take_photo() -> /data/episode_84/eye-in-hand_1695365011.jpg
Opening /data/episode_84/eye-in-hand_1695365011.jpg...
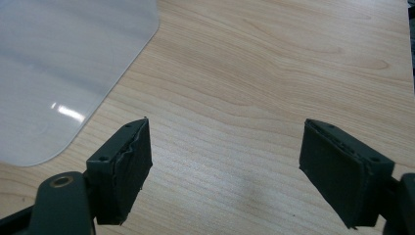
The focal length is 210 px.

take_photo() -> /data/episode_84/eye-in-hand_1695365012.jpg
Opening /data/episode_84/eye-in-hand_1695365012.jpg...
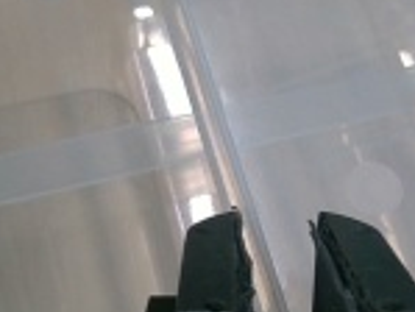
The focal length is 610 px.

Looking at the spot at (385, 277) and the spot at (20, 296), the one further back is the spot at (20, 296).
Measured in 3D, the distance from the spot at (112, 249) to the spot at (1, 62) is 13 centimeters.
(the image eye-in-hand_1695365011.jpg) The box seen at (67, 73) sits 17 centimeters from the camera.
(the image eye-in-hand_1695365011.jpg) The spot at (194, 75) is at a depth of 18 centimeters.
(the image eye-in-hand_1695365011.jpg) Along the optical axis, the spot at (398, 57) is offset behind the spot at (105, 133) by 5 centimeters.
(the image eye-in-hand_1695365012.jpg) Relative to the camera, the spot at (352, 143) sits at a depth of 32 centimeters.
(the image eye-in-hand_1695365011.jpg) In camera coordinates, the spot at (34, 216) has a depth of 5 centimeters.
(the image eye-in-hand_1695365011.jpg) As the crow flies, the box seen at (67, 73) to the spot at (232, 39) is 14 centimeters.
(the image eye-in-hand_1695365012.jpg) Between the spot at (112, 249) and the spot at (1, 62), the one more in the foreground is the spot at (112, 249).
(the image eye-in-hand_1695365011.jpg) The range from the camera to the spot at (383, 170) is 6 centimeters.
